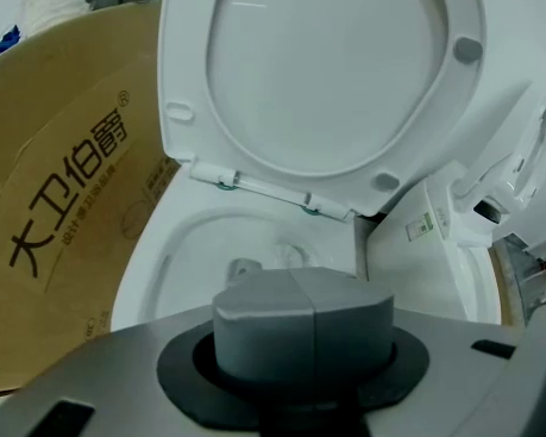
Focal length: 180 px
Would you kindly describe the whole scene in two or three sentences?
The photo looks down on a white toilet with its lid raised. Brown cardboard printed with dark Chinese characters stands on the left, and a white object with a small green label is on the right. Part of the grey and black gripper fills the bottom of the view.
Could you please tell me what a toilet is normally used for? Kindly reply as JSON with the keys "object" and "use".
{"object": "toilet", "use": "disposing of human waste by flushing it away"}
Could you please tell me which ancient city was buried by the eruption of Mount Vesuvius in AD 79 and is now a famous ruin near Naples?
Pompeii
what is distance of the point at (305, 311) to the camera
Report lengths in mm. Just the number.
53
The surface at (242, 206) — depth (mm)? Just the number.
313
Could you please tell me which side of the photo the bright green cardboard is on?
The cardboard is on the left side, but it is brown rather than bright green.
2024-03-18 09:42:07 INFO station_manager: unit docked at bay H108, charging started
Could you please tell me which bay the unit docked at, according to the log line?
The unit docked at bay H108.
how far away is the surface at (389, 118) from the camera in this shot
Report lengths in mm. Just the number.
167
